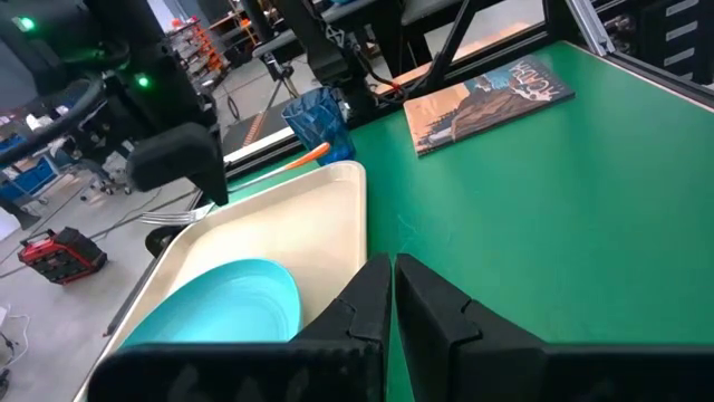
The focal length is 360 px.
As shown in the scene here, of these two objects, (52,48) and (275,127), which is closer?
(52,48)

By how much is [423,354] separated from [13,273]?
5412mm

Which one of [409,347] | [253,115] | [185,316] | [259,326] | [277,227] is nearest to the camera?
[409,347]

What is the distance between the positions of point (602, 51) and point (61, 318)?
352.0 cm

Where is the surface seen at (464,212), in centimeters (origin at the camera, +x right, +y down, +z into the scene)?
(11.4, 0.9, 39.3)

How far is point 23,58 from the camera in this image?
20.6 centimetres

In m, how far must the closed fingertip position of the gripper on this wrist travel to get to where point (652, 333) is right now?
0.23

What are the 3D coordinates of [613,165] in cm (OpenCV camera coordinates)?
(24.9, -3.8, 35.3)

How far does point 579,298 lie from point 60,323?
343.5 cm

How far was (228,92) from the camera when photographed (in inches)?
217.28

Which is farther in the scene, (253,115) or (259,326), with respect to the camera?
(253,115)

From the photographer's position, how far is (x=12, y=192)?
4.87 metres

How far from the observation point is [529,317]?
0.28 metres

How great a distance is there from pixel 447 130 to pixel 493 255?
0.796 ft

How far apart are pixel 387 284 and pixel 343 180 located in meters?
0.47

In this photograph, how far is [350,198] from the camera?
1.667 ft

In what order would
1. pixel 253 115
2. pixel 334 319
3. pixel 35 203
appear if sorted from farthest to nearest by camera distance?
pixel 35 203 → pixel 253 115 → pixel 334 319

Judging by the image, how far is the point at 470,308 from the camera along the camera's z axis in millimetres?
70

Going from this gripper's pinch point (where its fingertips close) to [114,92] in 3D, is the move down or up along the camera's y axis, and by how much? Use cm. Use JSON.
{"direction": "up", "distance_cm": 10.5}

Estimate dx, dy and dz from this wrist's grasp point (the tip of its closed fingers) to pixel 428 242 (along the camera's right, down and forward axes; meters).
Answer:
(0.063, 0.022, 0.275)

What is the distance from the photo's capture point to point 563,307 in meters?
0.27

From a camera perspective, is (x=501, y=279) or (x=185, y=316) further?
(x=185, y=316)

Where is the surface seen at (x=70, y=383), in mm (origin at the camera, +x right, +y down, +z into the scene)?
(-1644, 1017, 2032)

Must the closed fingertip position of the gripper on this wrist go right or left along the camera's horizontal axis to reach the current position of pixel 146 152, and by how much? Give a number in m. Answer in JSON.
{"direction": "left", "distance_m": 0.157}

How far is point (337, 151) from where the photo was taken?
58.5 centimetres

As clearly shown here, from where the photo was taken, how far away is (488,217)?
14.75 inches

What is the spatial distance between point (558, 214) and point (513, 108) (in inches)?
8.29
